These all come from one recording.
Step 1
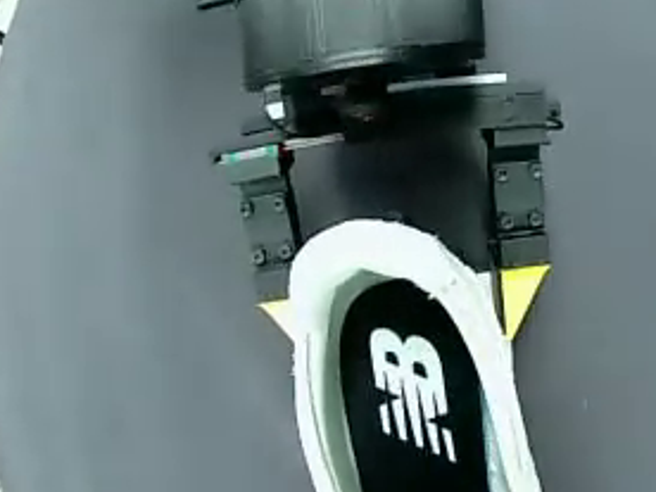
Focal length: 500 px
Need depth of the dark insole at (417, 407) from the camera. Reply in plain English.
Around 19.6 cm.

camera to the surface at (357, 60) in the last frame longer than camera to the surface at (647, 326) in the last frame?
No.

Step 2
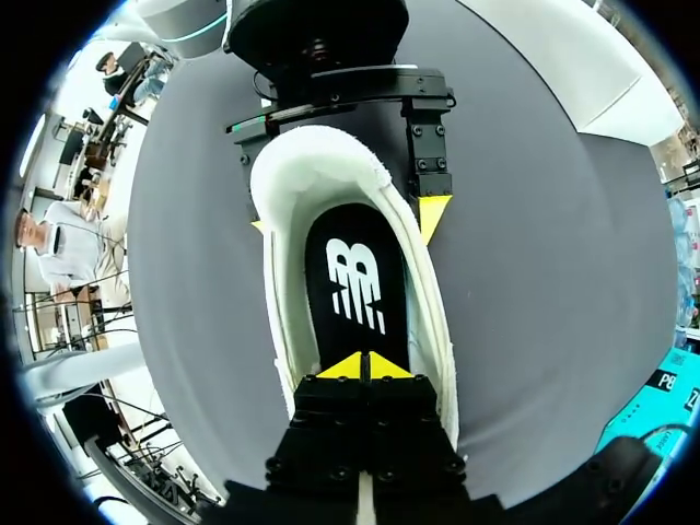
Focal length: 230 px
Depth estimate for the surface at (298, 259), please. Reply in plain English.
I'd estimate 12.0 cm.

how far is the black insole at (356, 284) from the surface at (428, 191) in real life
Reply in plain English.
That's roughly 6.8 cm.

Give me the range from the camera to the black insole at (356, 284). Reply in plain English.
13.3 cm or so.

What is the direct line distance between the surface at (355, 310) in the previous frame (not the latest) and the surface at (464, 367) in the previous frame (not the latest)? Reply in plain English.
The distance is about 5.2 cm.

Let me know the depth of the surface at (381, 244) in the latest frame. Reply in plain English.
Estimated at 12.8 cm.

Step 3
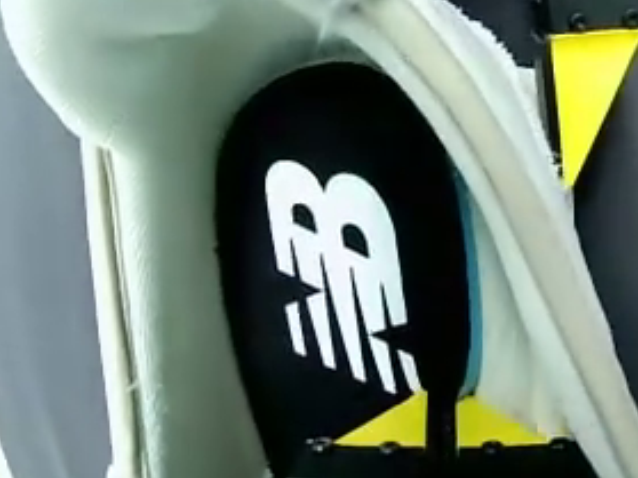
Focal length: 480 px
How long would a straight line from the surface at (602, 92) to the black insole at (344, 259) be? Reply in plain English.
Somewhere around 6.4 cm.

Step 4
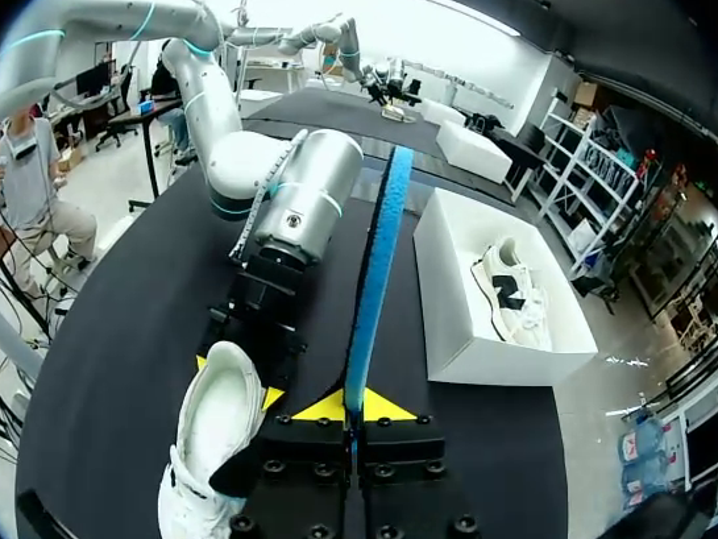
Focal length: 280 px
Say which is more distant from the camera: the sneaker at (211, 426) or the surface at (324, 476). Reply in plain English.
That would be the sneaker at (211, 426).

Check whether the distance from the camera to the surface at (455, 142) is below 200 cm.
Yes.

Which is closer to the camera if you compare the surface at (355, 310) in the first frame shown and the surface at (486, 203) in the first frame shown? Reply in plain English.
The surface at (355, 310) in the first frame shown is closer.

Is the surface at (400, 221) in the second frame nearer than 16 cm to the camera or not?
Yes.

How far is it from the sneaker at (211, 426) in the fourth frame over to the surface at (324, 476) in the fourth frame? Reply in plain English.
28.2 cm

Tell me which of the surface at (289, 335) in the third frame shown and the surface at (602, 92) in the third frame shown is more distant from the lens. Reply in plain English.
The surface at (289, 335) in the third frame shown sits farther back.

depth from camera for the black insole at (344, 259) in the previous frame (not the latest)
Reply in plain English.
I'd estimate 10.2 cm.

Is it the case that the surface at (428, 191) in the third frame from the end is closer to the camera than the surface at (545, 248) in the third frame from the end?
Yes.

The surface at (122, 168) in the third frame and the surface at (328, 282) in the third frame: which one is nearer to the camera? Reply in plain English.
The surface at (122, 168) in the third frame sits closer.

